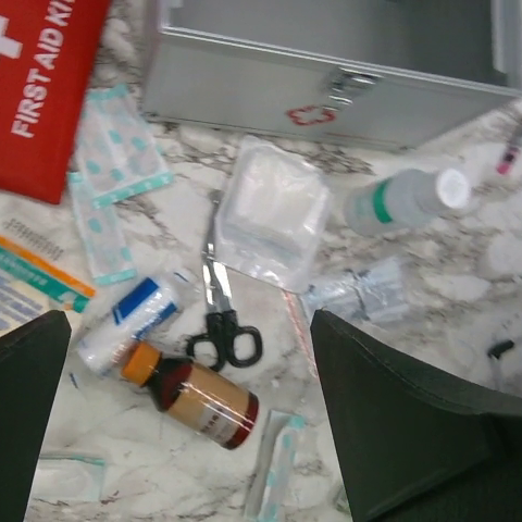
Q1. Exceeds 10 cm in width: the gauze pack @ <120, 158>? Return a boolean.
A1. false

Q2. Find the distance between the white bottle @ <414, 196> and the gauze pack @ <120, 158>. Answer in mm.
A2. 220 mm

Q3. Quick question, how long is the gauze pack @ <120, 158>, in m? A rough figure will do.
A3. 0.09 m

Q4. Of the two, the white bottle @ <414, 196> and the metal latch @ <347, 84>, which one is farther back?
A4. the white bottle

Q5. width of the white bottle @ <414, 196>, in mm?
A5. 44 mm

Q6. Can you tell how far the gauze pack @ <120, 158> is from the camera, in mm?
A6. 325 mm

